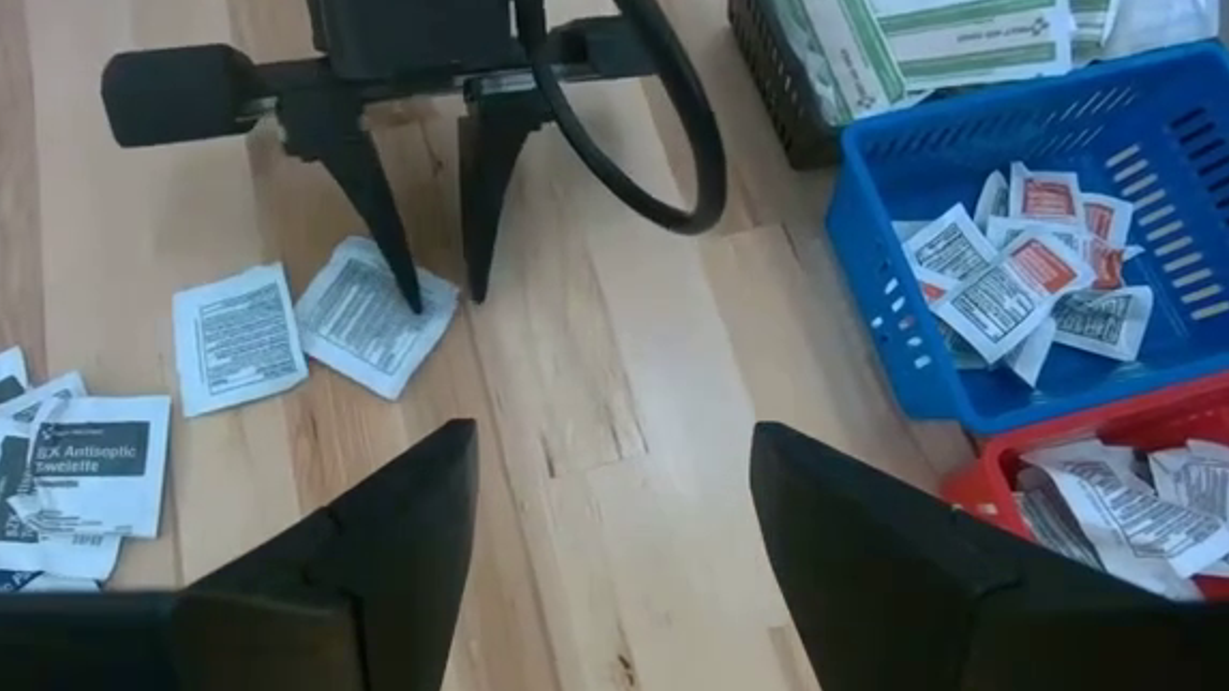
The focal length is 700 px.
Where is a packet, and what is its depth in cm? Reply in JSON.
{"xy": [1000, 305], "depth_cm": 26.4}
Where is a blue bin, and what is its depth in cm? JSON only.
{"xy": [1129, 123], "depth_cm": 27.9}
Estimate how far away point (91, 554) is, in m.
0.24
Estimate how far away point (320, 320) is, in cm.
27.4
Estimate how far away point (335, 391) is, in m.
0.27
